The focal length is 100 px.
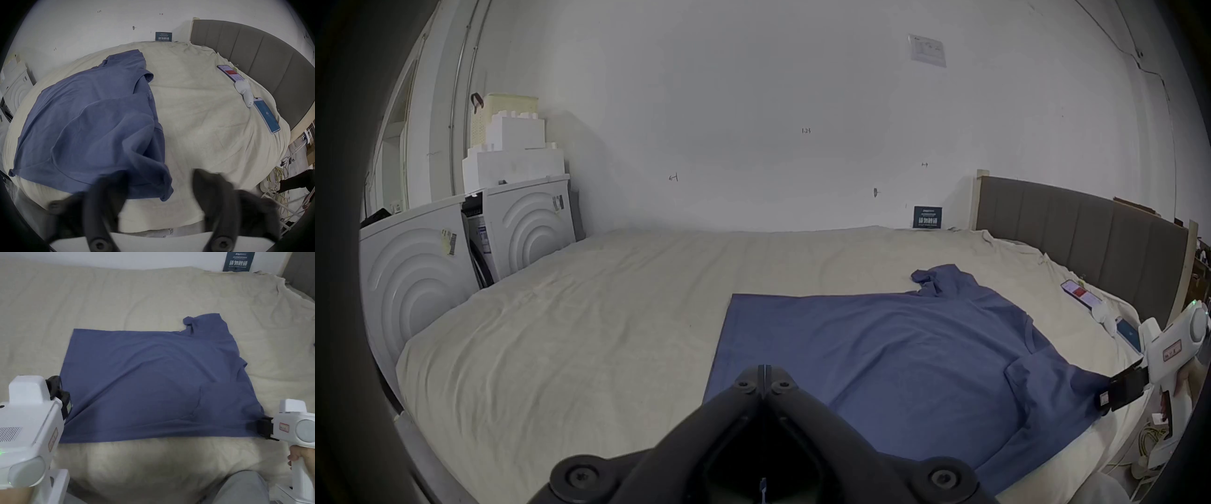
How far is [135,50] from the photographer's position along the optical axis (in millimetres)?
399

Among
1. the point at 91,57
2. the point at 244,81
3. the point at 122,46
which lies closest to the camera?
the point at 244,81

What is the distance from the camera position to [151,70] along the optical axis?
30.4 centimetres

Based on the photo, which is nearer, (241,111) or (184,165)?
(184,165)

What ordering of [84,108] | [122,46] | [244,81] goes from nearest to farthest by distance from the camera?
1. [84,108]
2. [244,81]
3. [122,46]

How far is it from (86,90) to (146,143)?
24.8 centimetres

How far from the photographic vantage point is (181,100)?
22.3cm

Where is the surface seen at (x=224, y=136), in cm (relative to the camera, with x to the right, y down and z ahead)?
(13.2, 2.0, 16.8)

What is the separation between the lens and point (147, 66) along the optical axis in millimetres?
324

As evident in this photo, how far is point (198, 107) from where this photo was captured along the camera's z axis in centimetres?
21.0

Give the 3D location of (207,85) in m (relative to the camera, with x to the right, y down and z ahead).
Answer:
(0.150, -0.123, 0.262)

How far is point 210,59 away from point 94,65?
58.8 centimetres

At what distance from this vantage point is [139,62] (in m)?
0.305

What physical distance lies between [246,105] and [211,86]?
12.8 centimetres

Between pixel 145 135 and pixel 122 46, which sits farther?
pixel 122 46

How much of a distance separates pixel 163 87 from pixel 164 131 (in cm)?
12.9

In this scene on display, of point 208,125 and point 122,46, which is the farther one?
point 122,46

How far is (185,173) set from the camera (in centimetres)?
13.4

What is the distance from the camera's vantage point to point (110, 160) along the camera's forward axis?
0.170 m

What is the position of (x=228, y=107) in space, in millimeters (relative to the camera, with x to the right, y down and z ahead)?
(183, -47, 212)

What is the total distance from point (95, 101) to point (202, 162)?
0.261 metres

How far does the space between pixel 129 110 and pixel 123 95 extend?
0.216 ft

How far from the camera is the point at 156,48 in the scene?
51.3cm
